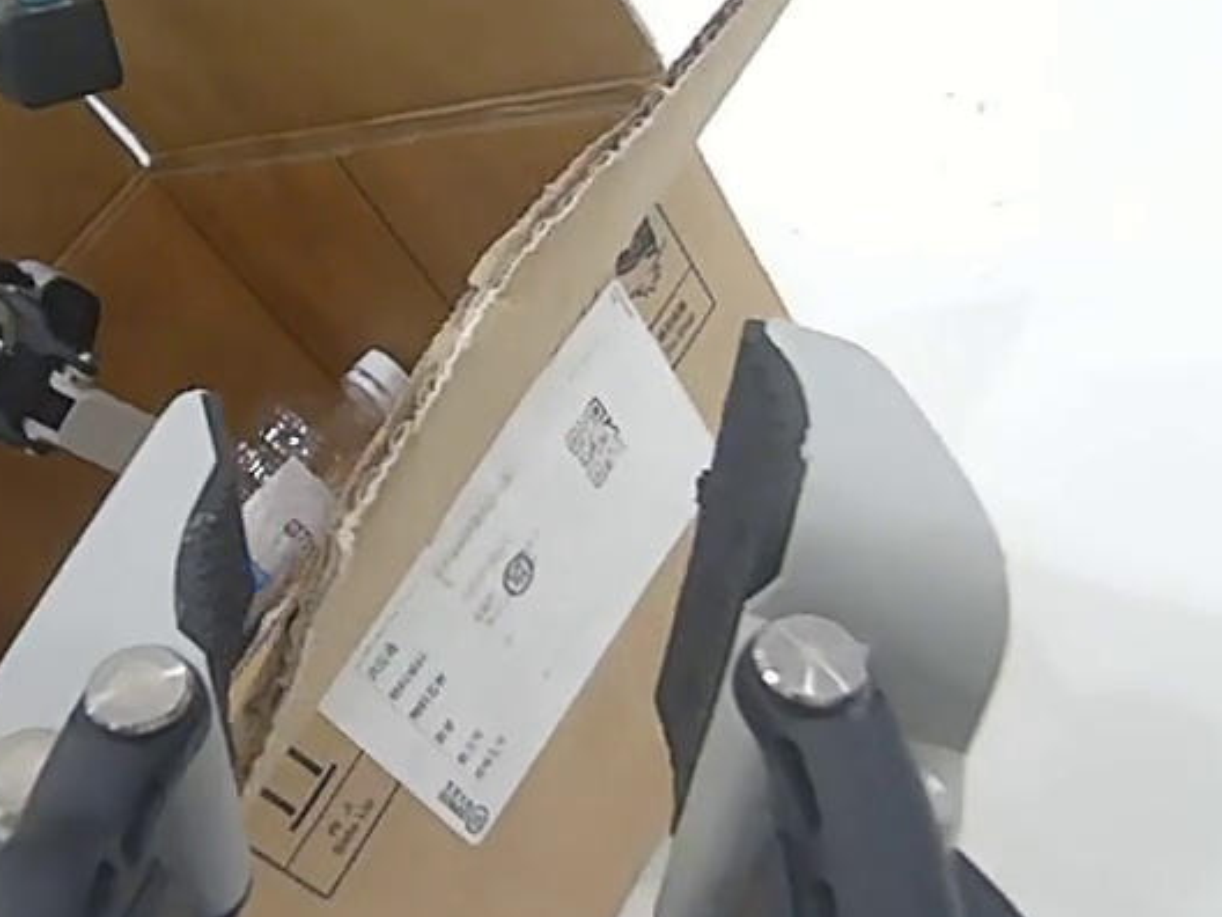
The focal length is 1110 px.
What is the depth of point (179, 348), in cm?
48.6
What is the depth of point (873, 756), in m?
0.080
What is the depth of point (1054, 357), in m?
0.365
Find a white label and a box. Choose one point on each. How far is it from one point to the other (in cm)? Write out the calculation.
White label: at (556, 536), depth: about 25.8 cm
Box: at (320, 144), depth: about 38.0 cm
Gap in the image plane: about 14.4 cm
Depth gap = 38.0 - 25.8 = 12.2 cm
Total distance = sqrt(gap in the image plane^2 + depth gap^2) = sqrt(14.4^2 + 12.2^2) = 18.9 cm
